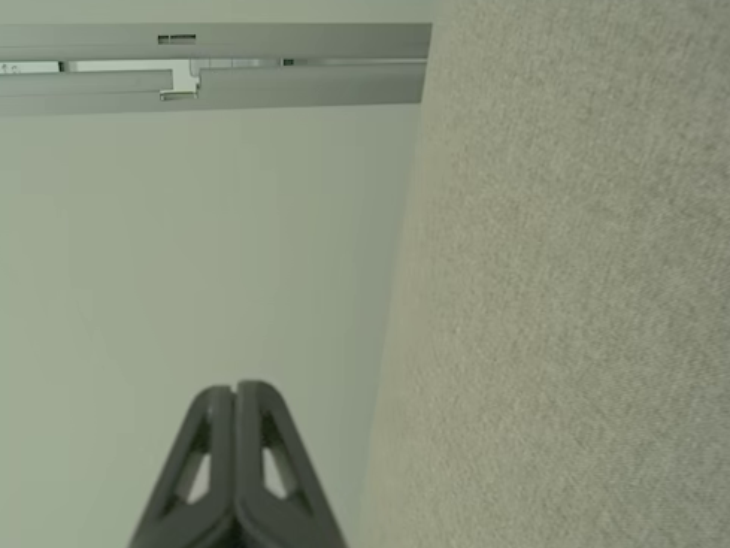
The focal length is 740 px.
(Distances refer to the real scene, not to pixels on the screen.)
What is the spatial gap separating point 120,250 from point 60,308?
0.10 m

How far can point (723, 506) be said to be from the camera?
0.17 metres

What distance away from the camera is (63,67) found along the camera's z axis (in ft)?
2.09

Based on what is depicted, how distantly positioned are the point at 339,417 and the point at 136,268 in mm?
303

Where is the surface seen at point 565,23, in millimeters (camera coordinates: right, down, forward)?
(58, -74, 243)

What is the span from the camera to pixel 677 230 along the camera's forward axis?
0.626 ft

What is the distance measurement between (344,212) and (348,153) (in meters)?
0.06

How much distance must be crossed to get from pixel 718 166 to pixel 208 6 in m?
0.55

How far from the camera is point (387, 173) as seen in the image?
0.74 m

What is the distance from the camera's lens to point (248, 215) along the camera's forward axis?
0.73 meters

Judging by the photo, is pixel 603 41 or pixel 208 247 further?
pixel 208 247

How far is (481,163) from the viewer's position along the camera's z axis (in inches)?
11.74

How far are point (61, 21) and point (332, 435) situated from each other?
1.764ft

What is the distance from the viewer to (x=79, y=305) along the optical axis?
2.405 ft

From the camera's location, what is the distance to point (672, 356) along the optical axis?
19.1 cm

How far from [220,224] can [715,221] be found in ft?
1.95

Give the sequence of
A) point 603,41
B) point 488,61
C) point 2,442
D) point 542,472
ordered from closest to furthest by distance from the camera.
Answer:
point 603,41, point 542,472, point 488,61, point 2,442

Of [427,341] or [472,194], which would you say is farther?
[427,341]

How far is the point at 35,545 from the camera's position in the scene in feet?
2.83

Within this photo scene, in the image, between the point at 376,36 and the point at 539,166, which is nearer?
the point at 539,166

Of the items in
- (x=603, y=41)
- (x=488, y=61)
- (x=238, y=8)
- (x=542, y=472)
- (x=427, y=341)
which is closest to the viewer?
(x=603, y=41)

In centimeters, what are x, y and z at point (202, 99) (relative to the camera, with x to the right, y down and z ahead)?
(-14.9, -16.1, 67.3)

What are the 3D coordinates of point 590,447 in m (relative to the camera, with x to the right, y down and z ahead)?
(0.063, 0.050, 0.221)
